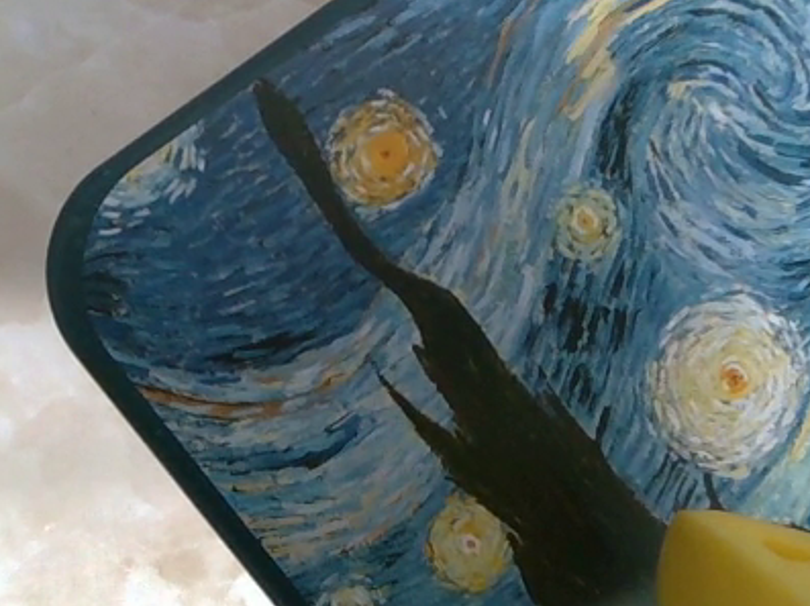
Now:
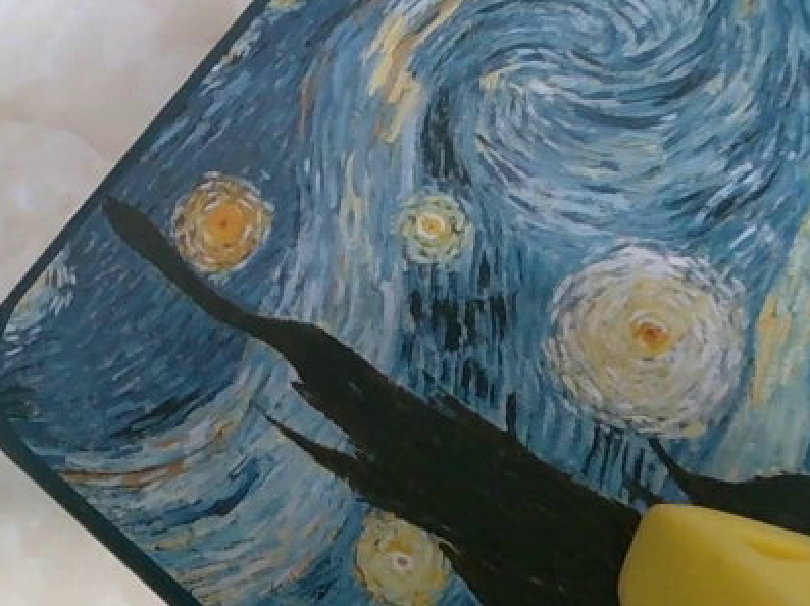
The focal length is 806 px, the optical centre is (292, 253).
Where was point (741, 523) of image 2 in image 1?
on the gripper
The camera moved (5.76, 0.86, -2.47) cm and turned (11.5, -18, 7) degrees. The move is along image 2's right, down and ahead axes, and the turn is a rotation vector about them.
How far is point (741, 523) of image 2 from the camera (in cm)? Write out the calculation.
Same point in image 1: it moves with the camera, so can't triangulate
Depth ≈ 8.6 cm
